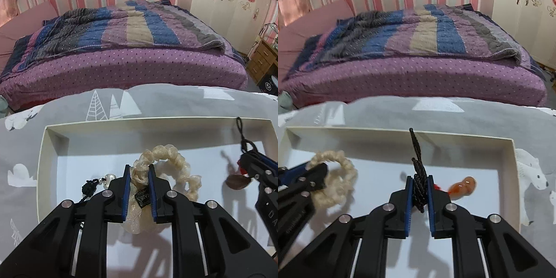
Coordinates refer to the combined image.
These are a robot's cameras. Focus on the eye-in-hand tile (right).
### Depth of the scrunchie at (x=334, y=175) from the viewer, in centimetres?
13.9 centimetres

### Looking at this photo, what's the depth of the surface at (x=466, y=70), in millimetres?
681 millimetres

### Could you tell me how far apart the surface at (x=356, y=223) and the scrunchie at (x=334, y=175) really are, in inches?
3.8 inches

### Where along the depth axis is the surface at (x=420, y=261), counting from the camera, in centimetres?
11.0 centimetres

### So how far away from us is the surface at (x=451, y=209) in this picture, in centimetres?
7.1 centimetres

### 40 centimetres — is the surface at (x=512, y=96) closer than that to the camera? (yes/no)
No

